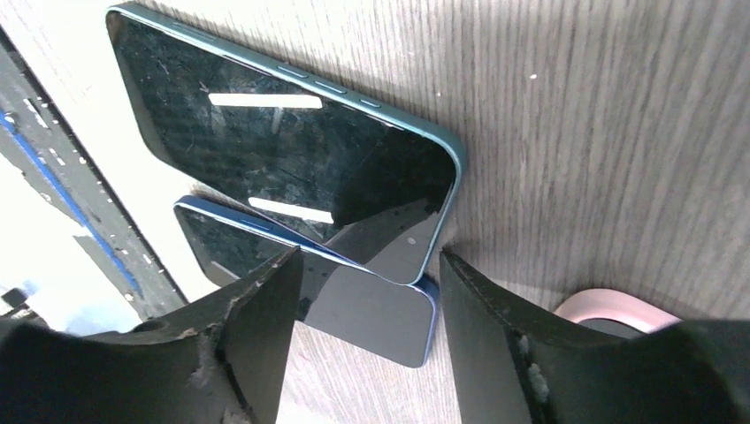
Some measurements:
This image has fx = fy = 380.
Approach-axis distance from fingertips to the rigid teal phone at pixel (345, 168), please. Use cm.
Approx. 1.3cm
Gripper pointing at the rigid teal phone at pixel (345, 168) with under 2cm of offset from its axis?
No
